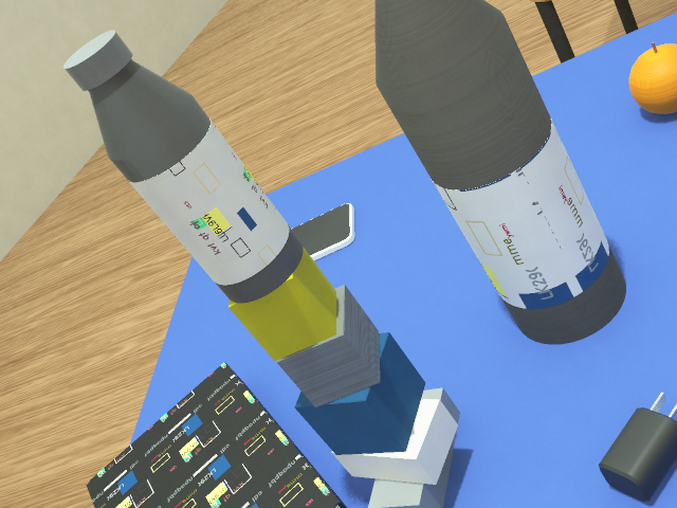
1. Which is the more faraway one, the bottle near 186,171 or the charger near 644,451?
The charger.
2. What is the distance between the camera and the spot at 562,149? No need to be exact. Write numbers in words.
Fifty-four centimetres.
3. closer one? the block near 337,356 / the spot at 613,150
The block near 337,356.
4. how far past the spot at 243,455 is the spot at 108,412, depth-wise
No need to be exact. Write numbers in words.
One hundred forty-one centimetres.
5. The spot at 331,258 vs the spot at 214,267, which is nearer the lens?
The spot at 214,267.
